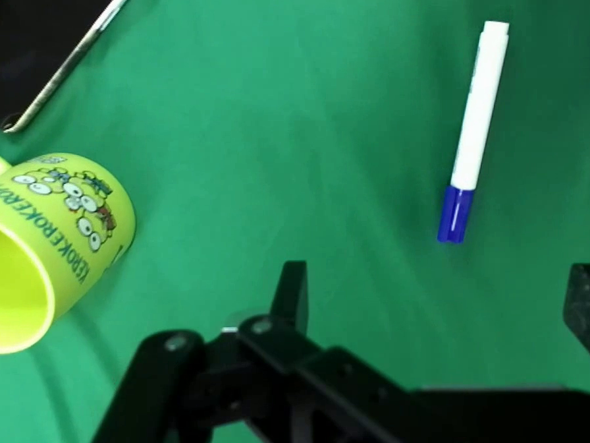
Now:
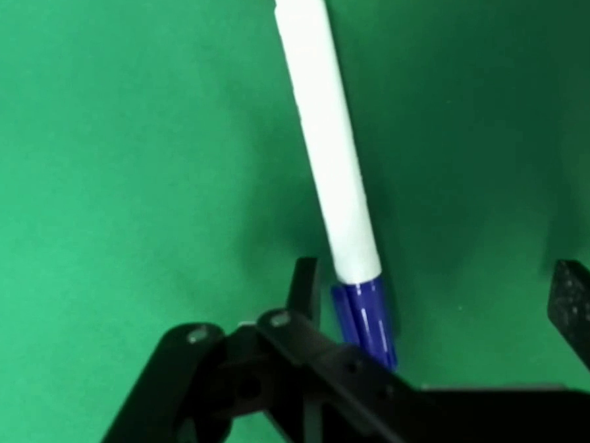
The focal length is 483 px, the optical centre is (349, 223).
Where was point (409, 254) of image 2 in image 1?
[492, 185]
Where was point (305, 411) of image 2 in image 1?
on the gripper
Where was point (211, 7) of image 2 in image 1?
[449, 17]
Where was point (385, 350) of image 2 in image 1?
[461, 231]
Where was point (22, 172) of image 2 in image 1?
[313, 68]
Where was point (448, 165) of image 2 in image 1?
[534, 143]
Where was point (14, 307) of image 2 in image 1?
[274, 138]
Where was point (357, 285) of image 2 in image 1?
[462, 191]
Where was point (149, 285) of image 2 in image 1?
[349, 152]
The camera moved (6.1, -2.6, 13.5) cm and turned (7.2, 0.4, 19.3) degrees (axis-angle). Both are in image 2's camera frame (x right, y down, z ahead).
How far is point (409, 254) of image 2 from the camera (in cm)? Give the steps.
Match in image 1: (492, 185)
Lens distortion: small
With the camera's turn undone = (492, 185) rotated by (-7.2, -0.4, -19.3) degrees = (477, 201)
Parallax in x = 477 - 409 = 68 px
Pixels from centre = 477 - 349 = 128 px
Depth = (focal length * move right - pixels from centre * move ahead) / parallax = (483 * 6.1 - 128 * 13.5) / 68 = (2946.3 - 1728) / 68 = 1218.3 / 68 = 17.9 cm
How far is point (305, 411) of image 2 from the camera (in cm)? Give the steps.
Match in image 1: it moves with the camera, so can't triangulate
Depth ≈ 9.9 cm
